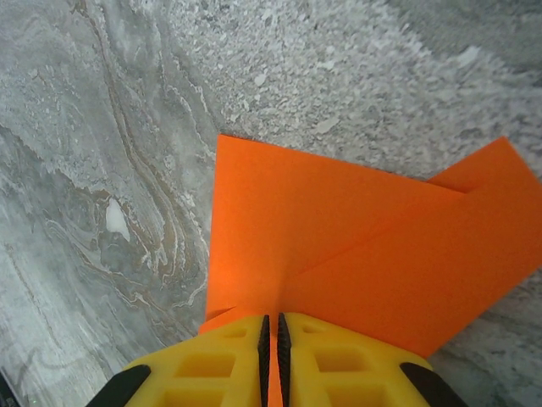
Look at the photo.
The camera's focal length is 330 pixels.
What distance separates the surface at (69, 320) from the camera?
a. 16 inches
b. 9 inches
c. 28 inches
b
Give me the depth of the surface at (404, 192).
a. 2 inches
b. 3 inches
b
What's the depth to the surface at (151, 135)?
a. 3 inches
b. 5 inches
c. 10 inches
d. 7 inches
b
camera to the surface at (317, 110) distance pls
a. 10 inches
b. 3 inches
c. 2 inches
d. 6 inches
b
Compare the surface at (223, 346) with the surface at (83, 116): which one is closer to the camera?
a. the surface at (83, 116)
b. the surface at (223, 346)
b
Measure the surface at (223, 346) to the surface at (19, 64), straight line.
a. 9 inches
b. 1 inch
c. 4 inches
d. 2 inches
a
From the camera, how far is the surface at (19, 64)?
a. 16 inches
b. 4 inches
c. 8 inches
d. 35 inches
c
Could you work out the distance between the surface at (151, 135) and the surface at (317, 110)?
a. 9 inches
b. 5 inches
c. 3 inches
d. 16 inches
c
